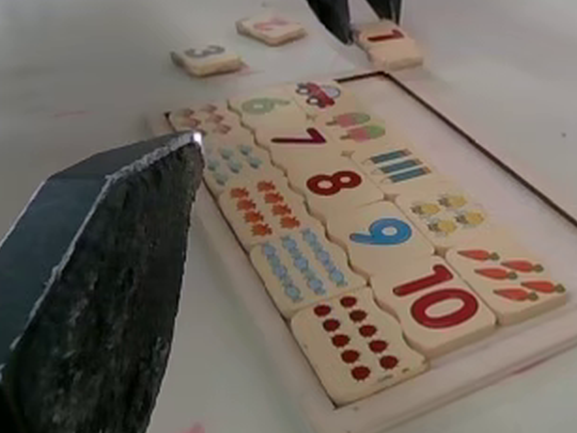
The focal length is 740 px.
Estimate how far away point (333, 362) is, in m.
0.205
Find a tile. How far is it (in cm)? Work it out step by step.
Position in the image: (350, 337)
Edges: (312, 366), (398, 323)
Size in pixels = sqrt((398 - 312)**2 + (366 - 323)**2) = 96 px
Physical size ~ 2.8 cm
Distance = focal length * physical size / size in pixels = 740 * 2.8 / 96 = 21.6 cm
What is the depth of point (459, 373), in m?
0.205
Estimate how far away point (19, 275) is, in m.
0.063
